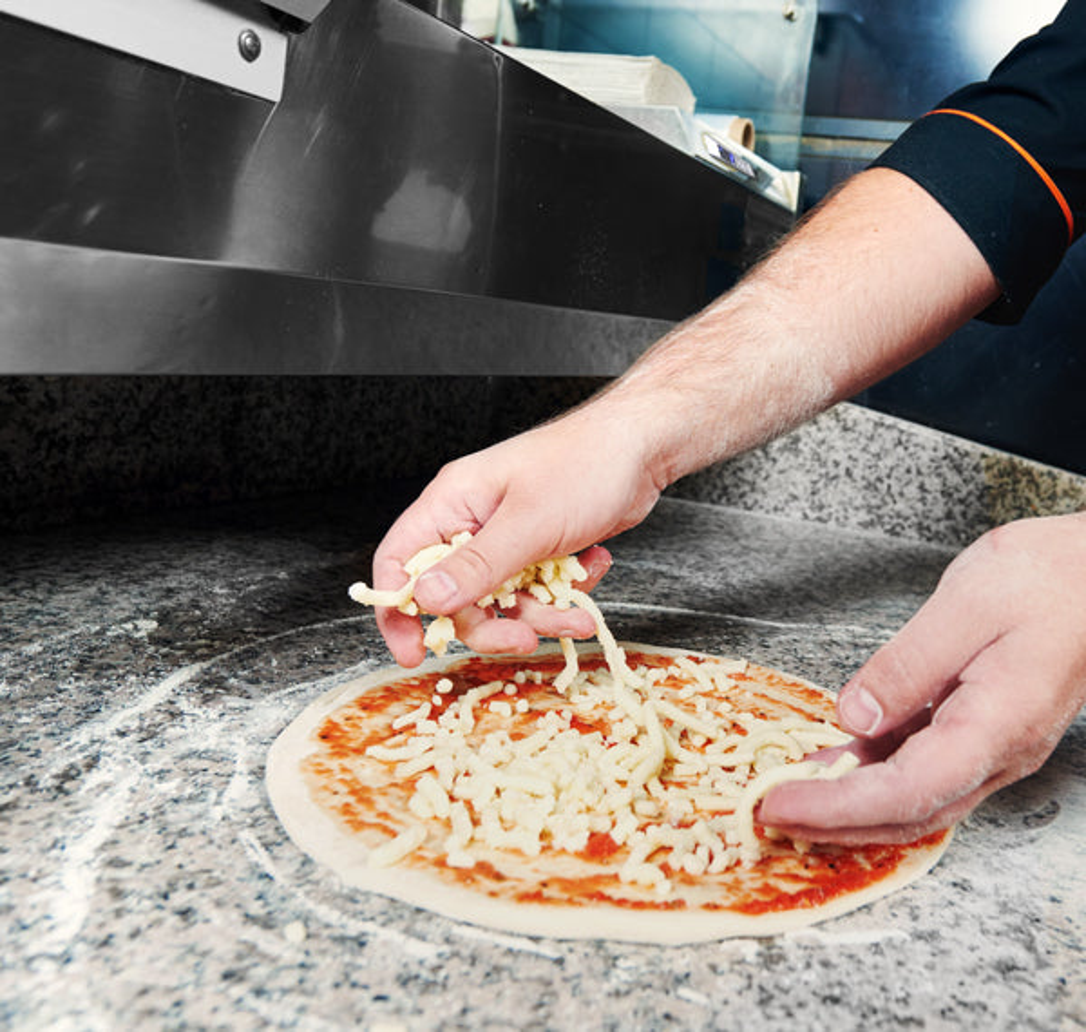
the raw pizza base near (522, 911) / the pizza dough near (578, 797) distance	0.08 meters
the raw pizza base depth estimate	0.60 meters
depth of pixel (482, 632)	0.77 meters
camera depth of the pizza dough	0.67 meters
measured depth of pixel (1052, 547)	0.63 meters
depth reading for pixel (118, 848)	0.62 meters
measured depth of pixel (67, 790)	0.66 meters
